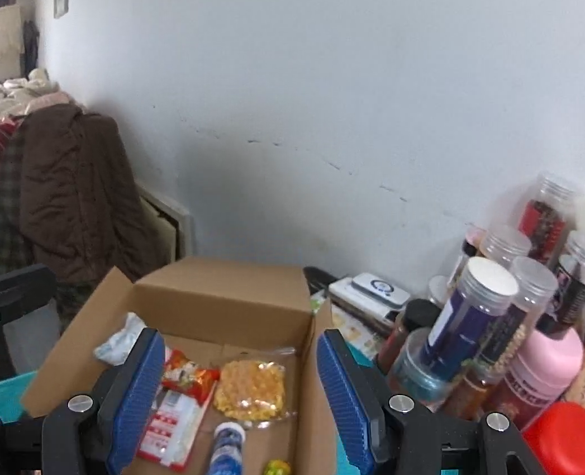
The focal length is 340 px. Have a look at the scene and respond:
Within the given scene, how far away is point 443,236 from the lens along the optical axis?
0.486 m

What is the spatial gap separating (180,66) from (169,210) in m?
0.439

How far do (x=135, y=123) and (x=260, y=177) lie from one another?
59.7cm

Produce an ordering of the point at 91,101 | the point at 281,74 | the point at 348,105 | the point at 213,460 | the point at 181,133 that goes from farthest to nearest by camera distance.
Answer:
the point at 91,101 → the point at 181,133 → the point at 281,74 → the point at 348,105 → the point at 213,460

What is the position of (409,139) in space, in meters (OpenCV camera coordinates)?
(0.177, -0.143, 0.476)

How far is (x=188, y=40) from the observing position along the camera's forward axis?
28.30 inches

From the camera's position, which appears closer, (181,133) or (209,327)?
(209,327)

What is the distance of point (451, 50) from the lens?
15.09 inches

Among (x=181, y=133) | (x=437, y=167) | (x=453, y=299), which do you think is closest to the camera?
(x=453, y=299)

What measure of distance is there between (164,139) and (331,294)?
679 mm

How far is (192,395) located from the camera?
0.350 meters

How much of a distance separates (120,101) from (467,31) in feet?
3.648

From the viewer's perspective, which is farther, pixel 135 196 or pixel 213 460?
pixel 135 196

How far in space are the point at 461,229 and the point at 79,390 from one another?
1.718 feet

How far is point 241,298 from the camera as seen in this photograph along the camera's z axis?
1.356 ft

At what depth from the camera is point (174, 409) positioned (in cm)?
33.6

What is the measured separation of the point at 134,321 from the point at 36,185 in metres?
0.516

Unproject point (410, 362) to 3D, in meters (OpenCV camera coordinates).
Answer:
(0.129, 0.130, 0.333)

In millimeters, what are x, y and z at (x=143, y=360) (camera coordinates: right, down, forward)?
(-46, 39, 96)

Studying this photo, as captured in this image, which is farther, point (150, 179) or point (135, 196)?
point (150, 179)

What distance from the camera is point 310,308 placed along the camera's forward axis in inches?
16.39

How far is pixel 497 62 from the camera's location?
1.141ft

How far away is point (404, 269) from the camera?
21.62 inches
